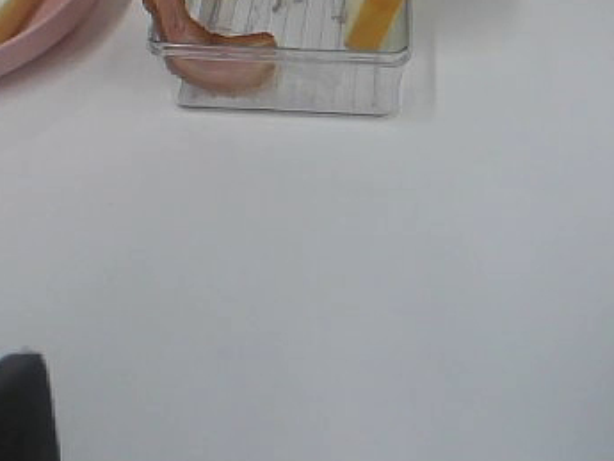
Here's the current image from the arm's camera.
In camera coordinates, pixel column 312, row 241 has a depth of 16.7 inches.
Out of pixel column 401, row 452 and pixel column 330, row 169, the one further from the camera is pixel column 330, row 169.
From where the picture was taken, pixel column 237, row 104 is about 18.7 inches away.
From the viewpoint of this photo, pixel column 465, row 202 is 17.2 inches away.
As far as I can tell, pixel column 82, row 109 is 19.0 inches from the camera.
The camera is separated from pixel column 61, row 121 by 18.7 inches.
